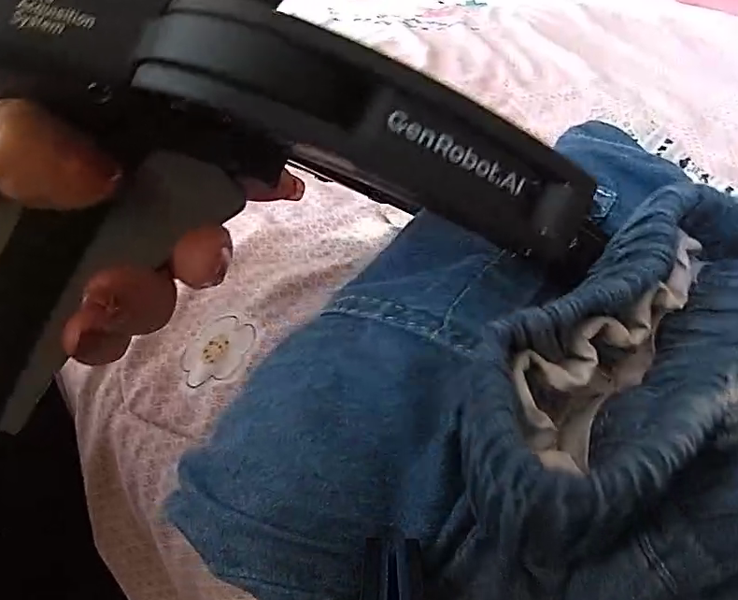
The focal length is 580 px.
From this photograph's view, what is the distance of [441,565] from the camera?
4.54 inches

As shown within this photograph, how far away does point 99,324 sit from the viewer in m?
0.139

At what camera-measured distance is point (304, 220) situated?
0.277 m

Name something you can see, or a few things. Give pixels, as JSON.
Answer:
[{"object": "pants", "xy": [721, 456]}]

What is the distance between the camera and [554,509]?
104 millimetres

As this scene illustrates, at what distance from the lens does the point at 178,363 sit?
226 mm

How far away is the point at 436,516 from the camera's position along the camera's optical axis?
0.396ft

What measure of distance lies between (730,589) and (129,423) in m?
0.218

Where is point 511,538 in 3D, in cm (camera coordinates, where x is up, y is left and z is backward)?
(-4.9, -3.0, -10.8)

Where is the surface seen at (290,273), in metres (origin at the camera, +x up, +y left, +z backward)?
(0.012, 0.034, -0.246)

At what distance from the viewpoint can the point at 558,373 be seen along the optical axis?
12.3 cm

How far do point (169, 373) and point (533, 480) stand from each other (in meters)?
0.165

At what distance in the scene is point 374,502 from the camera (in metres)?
0.129
